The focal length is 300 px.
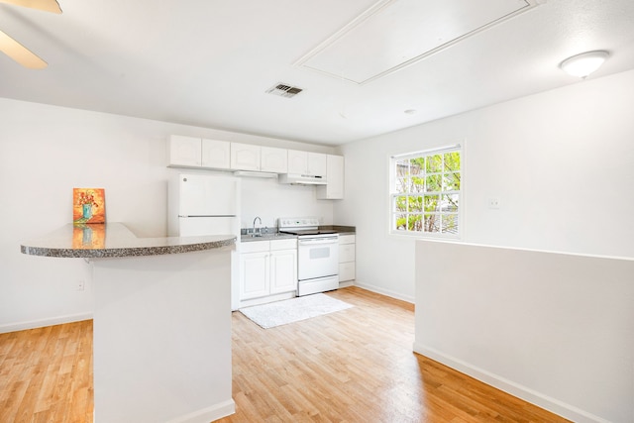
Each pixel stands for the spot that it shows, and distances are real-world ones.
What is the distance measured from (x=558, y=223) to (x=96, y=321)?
372cm

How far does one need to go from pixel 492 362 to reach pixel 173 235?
3.52m

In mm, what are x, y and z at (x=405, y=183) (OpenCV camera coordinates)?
(1318, -412, 4527)

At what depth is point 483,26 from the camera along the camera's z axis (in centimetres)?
190

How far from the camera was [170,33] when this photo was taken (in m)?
1.99

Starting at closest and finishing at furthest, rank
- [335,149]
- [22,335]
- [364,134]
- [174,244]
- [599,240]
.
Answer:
1. [174,244]
2. [599,240]
3. [22,335]
4. [364,134]
5. [335,149]

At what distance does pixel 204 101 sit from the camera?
325cm

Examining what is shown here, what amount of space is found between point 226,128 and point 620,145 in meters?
4.28

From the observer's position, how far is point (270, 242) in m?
4.24

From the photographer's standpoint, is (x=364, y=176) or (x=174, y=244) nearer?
(x=174, y=244)

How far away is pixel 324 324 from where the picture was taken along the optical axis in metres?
3.44

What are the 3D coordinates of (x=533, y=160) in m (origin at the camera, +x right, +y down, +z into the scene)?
(2.18, -0.51, 3.07)

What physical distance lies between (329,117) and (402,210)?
1.77 m

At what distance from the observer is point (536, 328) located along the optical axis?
6.62 ft

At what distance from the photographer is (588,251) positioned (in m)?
2.73

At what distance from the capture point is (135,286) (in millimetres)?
1636

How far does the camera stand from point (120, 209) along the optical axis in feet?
12.3

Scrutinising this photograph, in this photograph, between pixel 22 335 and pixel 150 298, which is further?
pixel 22 335

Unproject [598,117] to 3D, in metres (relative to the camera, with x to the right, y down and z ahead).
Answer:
(2.48, -0.83, 2.68)

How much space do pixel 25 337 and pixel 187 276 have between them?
9.01ft

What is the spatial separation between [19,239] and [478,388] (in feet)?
15.2

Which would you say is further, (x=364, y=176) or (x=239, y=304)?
(x=364, y=176)

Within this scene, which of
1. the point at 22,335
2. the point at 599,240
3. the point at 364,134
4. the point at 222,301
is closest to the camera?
the point at 222,301
